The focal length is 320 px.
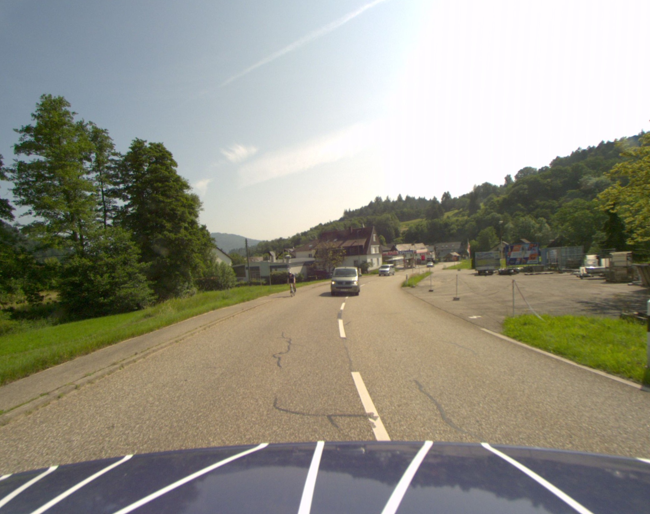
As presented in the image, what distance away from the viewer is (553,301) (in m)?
15.6

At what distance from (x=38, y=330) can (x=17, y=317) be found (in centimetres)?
488

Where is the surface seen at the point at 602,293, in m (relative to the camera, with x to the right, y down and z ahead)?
(14.98, 2.04, 17.32)

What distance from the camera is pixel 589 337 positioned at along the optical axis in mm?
7416

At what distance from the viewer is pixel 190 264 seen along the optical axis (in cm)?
3883

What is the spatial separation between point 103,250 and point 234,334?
106ft

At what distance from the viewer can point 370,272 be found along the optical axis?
58632mm

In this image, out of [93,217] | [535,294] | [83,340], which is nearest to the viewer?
[83,340]

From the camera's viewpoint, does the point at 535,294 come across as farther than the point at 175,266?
No

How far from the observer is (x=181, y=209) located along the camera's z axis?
4031cm

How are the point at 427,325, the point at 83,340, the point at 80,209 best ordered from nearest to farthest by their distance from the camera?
the point at 427,325
the point at 83,340
the point at 80,209

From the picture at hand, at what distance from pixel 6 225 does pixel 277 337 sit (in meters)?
32.1

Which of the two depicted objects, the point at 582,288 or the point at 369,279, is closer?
the point at 582,288

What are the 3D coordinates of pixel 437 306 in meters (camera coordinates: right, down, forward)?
(5.39, 2.41, 15.25)

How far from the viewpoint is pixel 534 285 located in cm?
2421

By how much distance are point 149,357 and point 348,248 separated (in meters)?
65.9

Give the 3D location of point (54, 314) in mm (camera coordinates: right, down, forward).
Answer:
(-29331, 6295, 33902)

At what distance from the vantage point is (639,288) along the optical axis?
18.9m

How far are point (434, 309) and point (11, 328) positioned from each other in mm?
28986

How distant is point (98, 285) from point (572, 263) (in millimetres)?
51900

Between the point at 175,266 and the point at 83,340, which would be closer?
the point at 83,340

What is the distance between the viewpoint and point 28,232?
26.7 metres

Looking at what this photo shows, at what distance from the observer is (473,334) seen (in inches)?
340
